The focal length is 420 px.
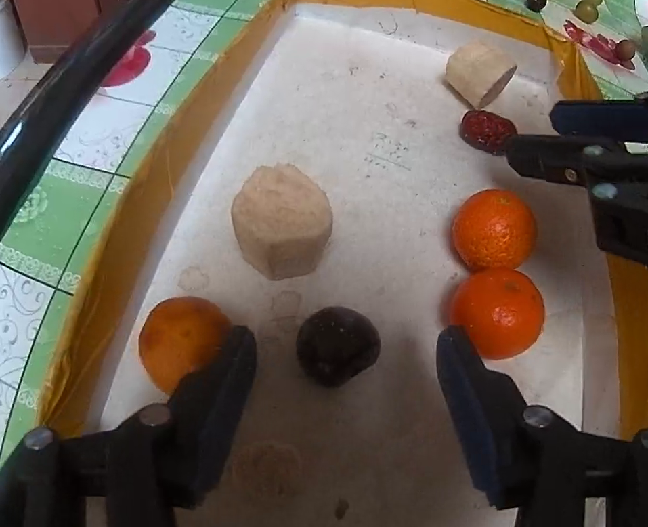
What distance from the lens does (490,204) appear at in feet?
0.490

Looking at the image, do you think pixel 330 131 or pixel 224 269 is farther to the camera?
pixel 330 131

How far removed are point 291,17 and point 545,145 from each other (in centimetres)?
17.7

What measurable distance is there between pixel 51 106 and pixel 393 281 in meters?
0.196

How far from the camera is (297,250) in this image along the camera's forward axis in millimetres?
138

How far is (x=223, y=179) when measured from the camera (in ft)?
0.567

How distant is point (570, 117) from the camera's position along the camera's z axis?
0.153 meters

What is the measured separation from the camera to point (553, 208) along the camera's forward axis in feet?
0.612

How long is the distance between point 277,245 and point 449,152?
0.113m

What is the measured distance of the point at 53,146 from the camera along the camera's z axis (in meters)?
0.174

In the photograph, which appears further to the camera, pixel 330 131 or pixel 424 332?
pixel 330 131

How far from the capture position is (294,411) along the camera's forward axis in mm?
135

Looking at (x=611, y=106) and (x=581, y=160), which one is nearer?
(x=581, y=160)

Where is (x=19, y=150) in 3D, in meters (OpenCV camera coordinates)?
(-0.155, -0.052, 0.163)

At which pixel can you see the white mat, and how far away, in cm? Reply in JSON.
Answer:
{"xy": [351, 85], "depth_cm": 21.0}

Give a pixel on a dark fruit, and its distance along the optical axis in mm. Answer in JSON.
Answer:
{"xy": [337, 346], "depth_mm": 128}

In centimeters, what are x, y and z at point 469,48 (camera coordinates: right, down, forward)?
(7.8, -11.5, 19.3)

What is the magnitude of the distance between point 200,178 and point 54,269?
0.076 meters

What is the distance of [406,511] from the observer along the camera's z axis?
0.121 meters
